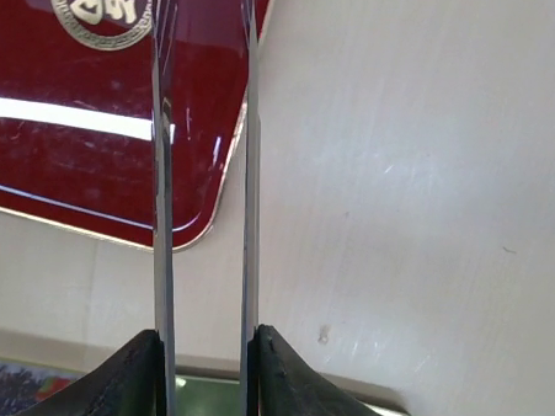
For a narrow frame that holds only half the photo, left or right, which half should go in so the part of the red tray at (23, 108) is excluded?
right
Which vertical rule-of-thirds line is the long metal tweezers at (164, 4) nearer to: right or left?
left
